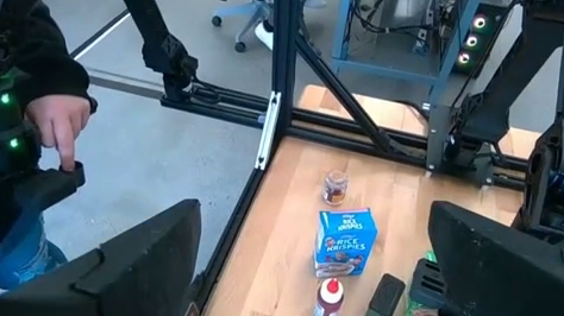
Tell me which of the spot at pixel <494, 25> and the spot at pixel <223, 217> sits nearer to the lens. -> The spot at pixel <223, 217>
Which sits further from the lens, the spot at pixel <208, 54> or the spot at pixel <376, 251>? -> The spot at pixel <208, 54>
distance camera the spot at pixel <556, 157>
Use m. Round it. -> Roughly 0.3 m
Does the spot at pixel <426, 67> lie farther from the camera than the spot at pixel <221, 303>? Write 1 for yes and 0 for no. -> 1
